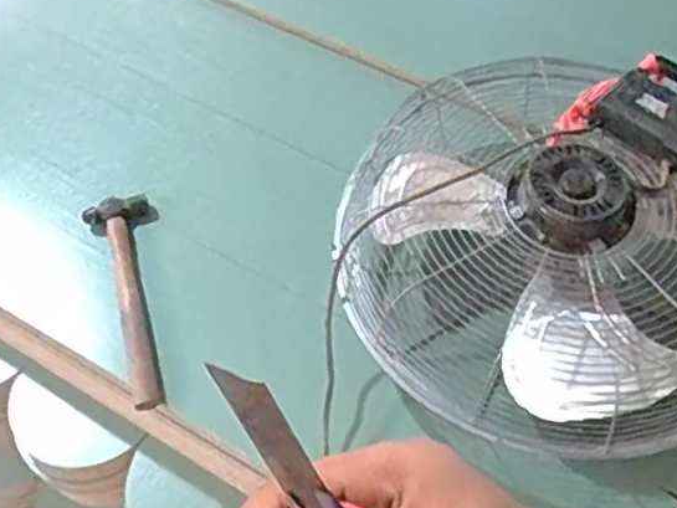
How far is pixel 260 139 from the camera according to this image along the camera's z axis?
1.095m

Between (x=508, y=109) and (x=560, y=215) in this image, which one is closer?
(x=560, y=215)

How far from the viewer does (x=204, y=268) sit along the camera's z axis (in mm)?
1015

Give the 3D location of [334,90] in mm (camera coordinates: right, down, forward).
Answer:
(-5, -239, 1192)

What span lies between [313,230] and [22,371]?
0.405m

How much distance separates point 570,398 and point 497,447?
0.096 m

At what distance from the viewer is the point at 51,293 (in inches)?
41.85

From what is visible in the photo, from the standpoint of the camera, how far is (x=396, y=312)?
92.5 centimetres

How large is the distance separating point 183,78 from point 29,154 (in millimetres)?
237

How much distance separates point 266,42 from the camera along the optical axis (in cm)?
122.9

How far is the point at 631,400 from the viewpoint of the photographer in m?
0.751

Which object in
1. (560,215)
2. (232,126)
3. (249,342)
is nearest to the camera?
(560,215)

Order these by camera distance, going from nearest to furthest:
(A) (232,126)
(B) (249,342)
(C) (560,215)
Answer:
(C) (560,215) < (B) (249,342) < (A) (232,126)

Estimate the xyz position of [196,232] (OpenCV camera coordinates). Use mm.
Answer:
(-177, -26, 1028)

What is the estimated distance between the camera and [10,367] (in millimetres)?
1050

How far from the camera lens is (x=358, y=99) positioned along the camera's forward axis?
1.189 metres

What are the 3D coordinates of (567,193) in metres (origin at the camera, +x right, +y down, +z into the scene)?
(0.234, -0.063, 0.823)

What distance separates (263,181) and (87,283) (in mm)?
261

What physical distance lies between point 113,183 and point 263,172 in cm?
19.2

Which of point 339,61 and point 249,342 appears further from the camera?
point 339,61

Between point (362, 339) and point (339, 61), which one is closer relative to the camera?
point (362, 339)

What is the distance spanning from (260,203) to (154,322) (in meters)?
0.210

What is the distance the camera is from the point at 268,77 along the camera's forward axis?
1201mm
